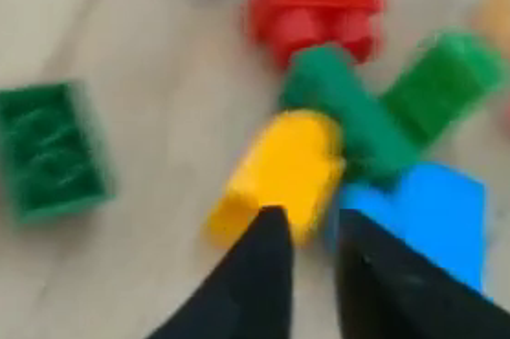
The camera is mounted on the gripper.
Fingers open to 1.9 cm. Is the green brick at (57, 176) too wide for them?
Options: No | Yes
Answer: Yes
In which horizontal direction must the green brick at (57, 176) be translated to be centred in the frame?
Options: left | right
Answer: right
